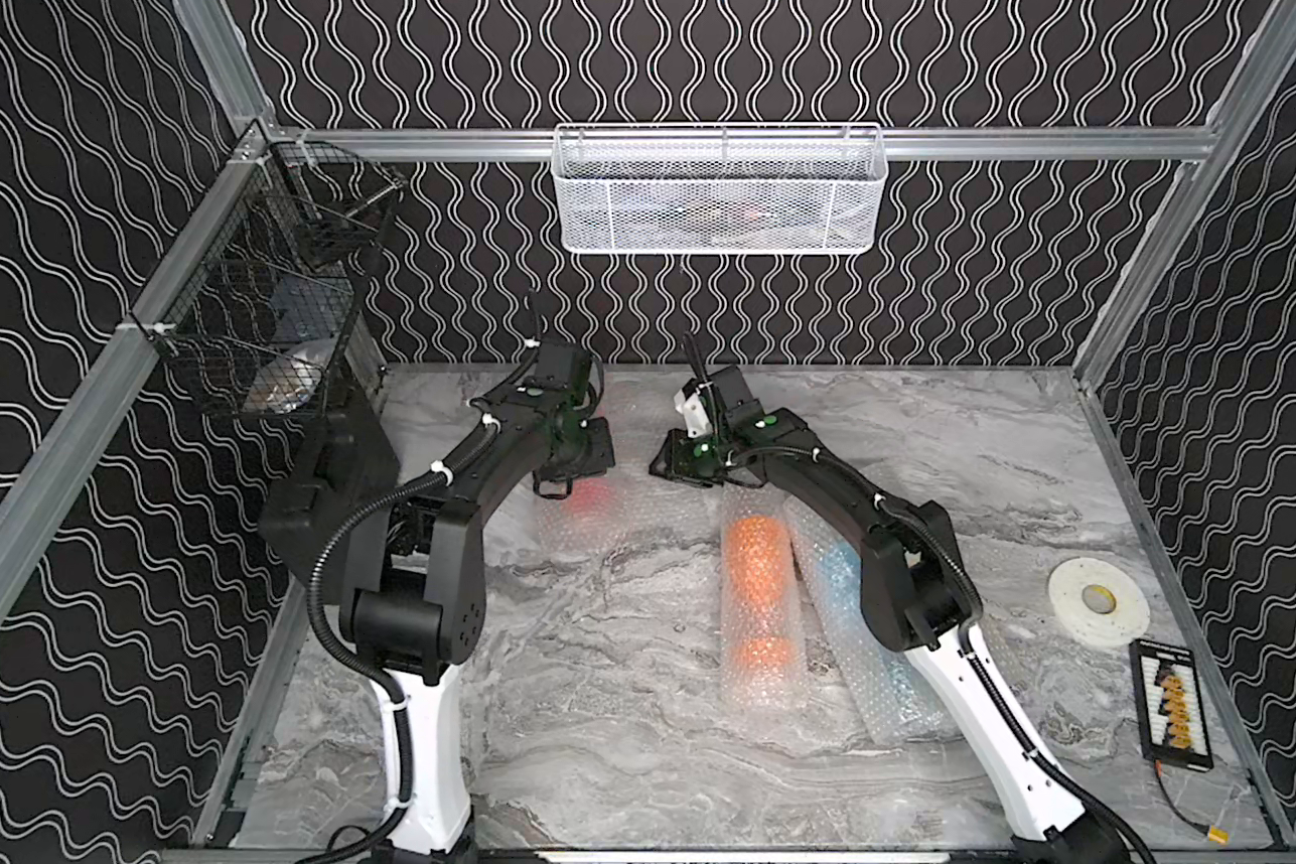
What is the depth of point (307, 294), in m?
0.924
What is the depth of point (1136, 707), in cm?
88.3
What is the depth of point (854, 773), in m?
0.845
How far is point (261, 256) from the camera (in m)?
0.968
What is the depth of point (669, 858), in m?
0.789
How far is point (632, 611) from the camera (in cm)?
96.2
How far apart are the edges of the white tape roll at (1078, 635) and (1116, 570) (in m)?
0.106
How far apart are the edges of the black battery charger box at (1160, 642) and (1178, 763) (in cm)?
13.8
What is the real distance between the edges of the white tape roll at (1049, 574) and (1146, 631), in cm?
12.7
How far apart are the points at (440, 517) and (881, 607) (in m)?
0.408
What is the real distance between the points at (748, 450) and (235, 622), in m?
0.657
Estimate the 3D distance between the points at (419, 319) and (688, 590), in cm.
61.6
